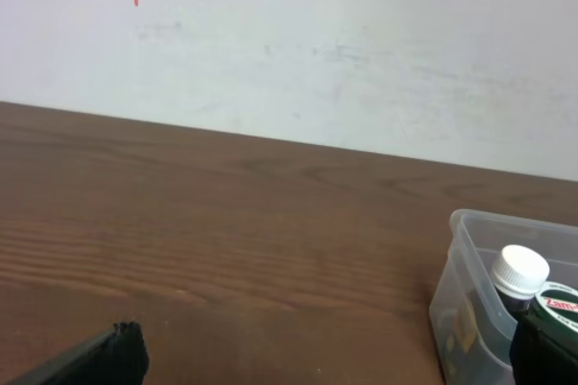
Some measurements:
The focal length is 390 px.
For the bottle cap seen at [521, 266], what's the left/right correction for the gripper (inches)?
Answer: 4.8 in to the right
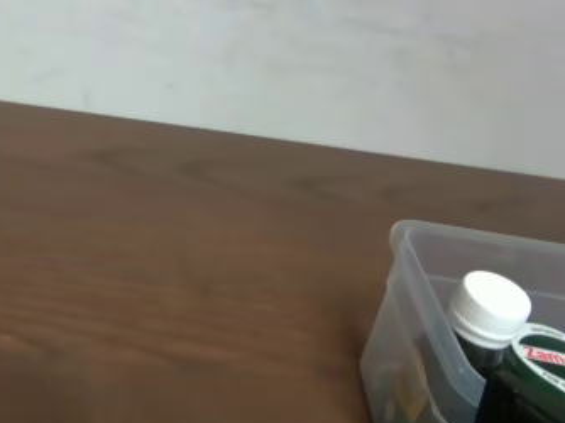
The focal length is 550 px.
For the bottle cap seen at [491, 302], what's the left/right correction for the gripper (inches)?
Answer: 4.8 in to the right
